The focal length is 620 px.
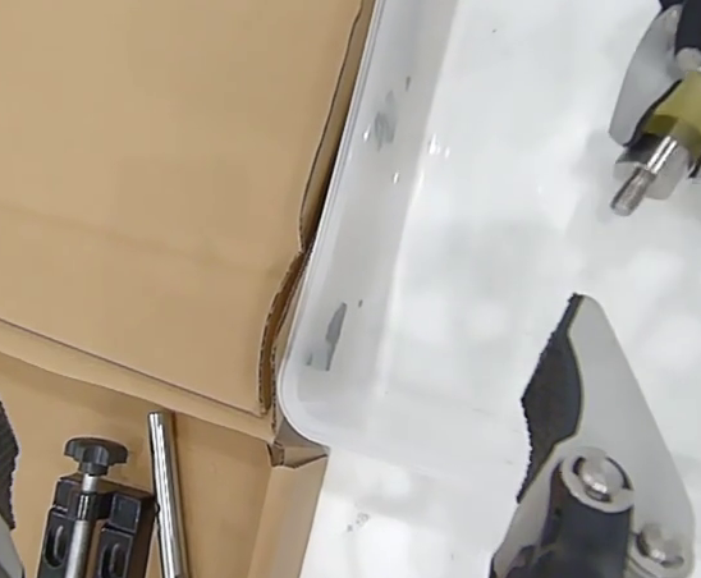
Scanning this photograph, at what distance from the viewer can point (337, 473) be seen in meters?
0.310

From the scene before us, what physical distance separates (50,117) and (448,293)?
24.4 centimetres

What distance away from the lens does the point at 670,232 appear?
29.9 cm

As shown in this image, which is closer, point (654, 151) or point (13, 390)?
point (654, 151)

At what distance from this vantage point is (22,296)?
302 millimetres

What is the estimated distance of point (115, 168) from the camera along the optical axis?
31.5cm

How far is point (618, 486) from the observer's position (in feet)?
0.296

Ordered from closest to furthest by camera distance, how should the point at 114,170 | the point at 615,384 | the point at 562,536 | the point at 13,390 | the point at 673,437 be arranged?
the point at 562,536, the point at 615,384, the point at 673,437, the point at 114,170, the point at 13,390

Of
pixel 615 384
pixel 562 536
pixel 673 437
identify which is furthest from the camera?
pixel 673 437

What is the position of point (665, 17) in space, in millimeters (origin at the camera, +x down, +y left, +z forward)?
(-92, -106, 220)

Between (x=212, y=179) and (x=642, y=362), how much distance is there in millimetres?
213

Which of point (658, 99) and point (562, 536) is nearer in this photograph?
point (562, 536)

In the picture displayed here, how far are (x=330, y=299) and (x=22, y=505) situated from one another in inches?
9.86

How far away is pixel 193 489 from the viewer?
0.328 meters

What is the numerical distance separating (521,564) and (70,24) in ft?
1.203

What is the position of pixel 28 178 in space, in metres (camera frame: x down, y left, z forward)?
(-0.065, 0.187, 0.331)

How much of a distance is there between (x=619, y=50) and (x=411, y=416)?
20.5 cm

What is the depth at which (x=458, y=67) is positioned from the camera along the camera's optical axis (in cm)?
33.2

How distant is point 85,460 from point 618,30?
1.145 feet

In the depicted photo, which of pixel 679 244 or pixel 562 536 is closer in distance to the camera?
pixel 562 536

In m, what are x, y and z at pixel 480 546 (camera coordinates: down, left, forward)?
(0.116, -0.058, 0.292)

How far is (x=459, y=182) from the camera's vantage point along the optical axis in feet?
1.056

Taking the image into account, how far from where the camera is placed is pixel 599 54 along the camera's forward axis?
31.9 centimetres
